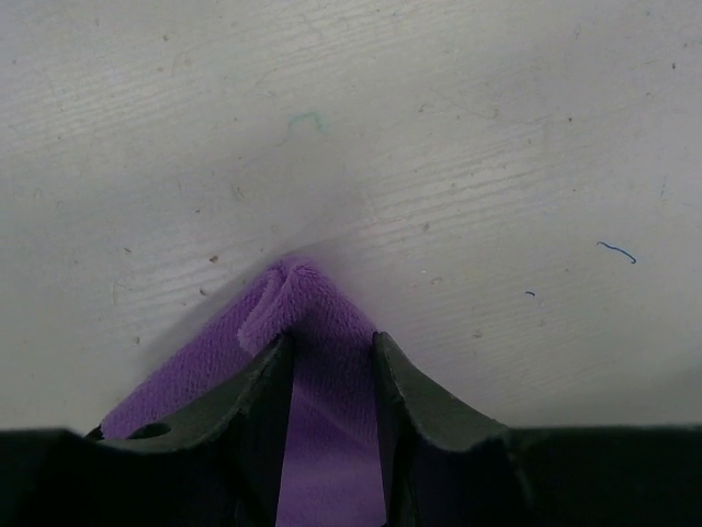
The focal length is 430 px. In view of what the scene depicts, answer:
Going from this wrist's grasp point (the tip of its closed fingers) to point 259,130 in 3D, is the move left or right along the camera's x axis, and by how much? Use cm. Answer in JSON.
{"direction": "left", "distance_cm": 2.9}

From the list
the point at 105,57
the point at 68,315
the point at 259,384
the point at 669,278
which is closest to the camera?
the point at 259,384

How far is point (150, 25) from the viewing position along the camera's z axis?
14.3 centimetres

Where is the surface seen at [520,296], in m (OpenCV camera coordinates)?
(0.075, 0.014, 0.198)

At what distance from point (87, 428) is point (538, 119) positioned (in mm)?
237

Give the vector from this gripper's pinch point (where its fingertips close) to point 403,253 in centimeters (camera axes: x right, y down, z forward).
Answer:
(2.7, -3.0, 3.4)

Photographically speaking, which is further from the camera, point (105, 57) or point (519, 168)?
point (519, 168)

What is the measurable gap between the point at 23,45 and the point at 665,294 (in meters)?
0.284

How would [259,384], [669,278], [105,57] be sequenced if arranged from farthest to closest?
[669,278], [105,57], [259,384]

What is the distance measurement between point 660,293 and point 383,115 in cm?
16.2

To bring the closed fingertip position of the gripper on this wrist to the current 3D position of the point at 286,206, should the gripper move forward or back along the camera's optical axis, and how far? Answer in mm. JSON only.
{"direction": "forward", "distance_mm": 21}

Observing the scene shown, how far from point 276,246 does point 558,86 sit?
0.129 meters

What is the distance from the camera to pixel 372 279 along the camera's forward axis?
185 mm

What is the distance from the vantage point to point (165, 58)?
0.147 meters

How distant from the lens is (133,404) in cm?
16.7

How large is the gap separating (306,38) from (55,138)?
9.6 cm

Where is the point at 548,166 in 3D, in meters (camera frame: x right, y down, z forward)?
(0.080, -0.042, 0.178)

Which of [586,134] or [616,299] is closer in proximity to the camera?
[586,134]

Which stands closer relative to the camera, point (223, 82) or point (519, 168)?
point (223, 82)

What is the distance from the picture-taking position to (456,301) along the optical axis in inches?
7.64

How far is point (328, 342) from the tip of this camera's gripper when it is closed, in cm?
1.4

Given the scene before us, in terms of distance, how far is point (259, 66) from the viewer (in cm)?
15.1

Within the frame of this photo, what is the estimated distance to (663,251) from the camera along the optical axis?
20.0cm

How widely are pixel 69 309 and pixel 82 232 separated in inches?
1.34

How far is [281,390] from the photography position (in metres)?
0.110

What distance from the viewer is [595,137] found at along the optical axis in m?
0.176

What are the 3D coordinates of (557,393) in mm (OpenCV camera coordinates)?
(104, 66, 220)
